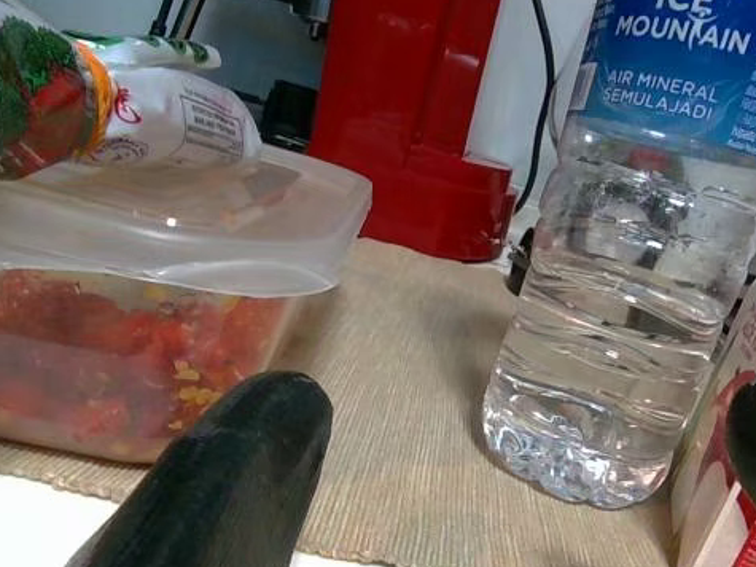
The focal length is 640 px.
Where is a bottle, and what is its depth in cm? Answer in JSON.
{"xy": [666, 249], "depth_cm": 15.5}
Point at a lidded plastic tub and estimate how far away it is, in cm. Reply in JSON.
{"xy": [126, 298], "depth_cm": 11.3}
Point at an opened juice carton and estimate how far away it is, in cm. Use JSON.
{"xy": [732, 524], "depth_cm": 14.2}
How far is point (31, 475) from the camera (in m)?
0.128
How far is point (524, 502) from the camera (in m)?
0.172
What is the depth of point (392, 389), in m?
0.211
